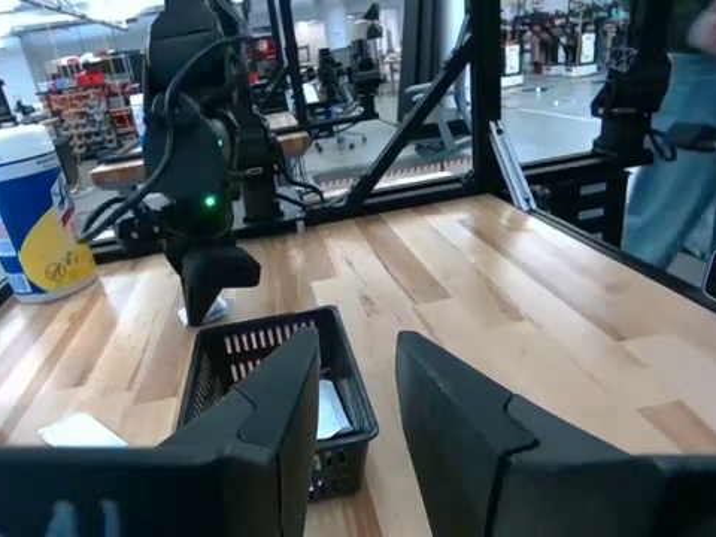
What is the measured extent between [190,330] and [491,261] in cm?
33.9

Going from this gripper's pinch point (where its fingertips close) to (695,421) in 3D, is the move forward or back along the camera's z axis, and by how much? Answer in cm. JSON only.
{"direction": "forward", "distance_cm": 20.3}

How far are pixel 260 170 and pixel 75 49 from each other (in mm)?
4262

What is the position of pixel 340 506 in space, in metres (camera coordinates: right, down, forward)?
(-0.010, 0.139, 0.279)

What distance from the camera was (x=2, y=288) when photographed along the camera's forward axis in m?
0.610

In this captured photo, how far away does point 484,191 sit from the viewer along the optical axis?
785 mm

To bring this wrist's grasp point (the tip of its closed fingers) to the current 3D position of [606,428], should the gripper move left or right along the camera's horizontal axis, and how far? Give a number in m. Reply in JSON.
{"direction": "right", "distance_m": 0.154}

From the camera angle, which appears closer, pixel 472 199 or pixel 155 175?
pixel 155 175

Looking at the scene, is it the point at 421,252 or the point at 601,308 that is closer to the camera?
the point at 601,308

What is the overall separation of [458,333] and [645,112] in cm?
51.7

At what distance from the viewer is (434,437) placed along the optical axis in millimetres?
81

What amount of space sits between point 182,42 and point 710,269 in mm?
472

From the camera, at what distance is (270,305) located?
20.66 inches

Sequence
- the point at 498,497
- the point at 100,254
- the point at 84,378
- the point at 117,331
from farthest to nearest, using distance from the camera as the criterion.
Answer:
the point at 100,254 > the point at 117,331 > the point at 84,378 > the point at 498,497

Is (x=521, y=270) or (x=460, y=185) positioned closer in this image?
(x=521, y=270)

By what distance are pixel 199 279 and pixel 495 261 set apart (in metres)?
0.332

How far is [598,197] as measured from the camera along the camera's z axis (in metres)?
0.767

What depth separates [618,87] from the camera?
0.709 metres

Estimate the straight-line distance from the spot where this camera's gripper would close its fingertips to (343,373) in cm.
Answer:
24.2

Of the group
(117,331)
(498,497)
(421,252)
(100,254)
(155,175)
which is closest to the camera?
(498,497)

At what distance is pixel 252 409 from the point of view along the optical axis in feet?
0.222

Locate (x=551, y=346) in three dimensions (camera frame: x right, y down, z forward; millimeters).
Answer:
(155, 63, 400)

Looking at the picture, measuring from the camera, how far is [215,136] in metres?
0.351

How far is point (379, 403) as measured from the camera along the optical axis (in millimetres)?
359

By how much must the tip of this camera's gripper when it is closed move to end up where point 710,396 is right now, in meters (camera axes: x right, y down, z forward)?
(0.229, 0.064, 0.222)

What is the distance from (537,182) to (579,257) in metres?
0.243

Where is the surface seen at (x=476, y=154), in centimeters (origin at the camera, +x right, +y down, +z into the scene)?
(18.2, -17.8, 76.9)
